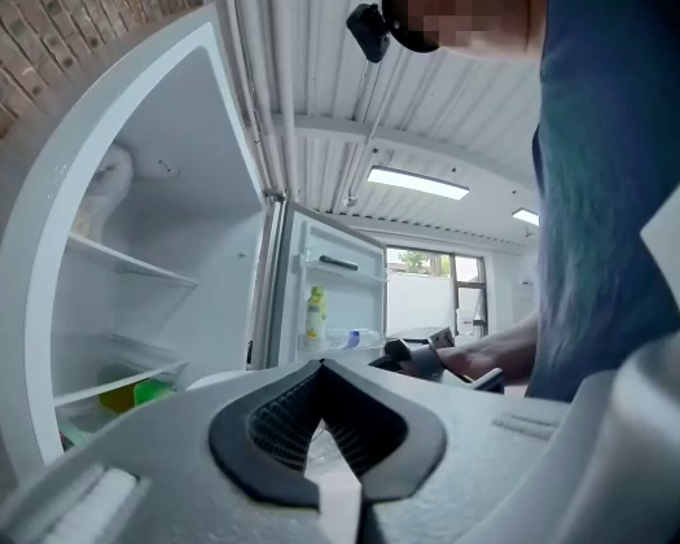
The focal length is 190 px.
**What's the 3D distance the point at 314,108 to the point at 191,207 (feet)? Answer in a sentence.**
The 3D distance between the point at 314,108 and the point at 191,207 comes to 5.8 feet.

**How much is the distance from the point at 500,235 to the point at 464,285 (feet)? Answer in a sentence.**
The estimated distance from the point at 464,285 to the point at 500,235 is 4.8 feet.

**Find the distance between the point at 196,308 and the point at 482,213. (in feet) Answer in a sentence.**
The point at 196,308 and the point at 482,213 sit about 13.5 feet from each other.

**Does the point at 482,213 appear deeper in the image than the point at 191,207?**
yes

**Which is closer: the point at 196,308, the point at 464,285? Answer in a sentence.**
In the depth comparison of the point at 196,308 and the point at 464,285, the closer one is the point at 196,308.

